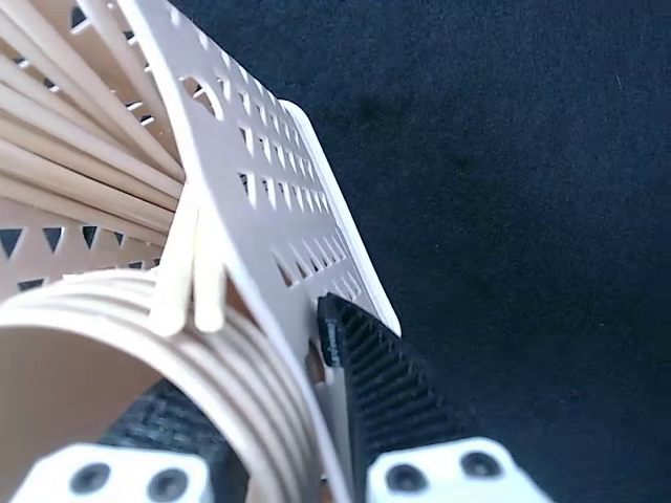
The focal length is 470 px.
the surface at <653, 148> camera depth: 19.7 centimeters.
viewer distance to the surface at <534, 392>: 21.4 centimeters.
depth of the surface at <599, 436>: 21.3 centimeters.
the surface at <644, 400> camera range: 21.0 centimeters.
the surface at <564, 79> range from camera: 19.7 centimeters.
